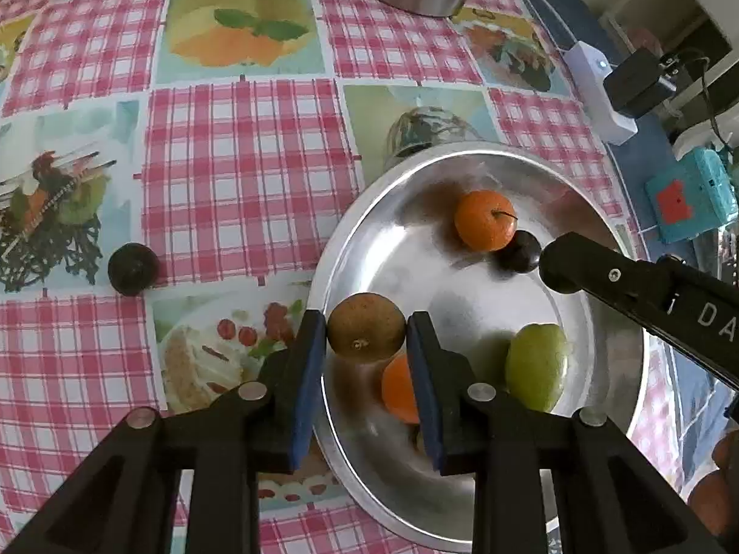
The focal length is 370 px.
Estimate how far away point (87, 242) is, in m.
0.156
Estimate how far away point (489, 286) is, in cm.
21.2
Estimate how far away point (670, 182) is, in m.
0.271
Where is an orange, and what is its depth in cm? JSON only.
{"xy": [397, 383], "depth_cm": 15.6}
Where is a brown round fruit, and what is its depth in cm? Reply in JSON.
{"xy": [367, 327], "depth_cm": 11.4}
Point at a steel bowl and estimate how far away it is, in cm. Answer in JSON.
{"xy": [397, 246], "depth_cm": 20.0}
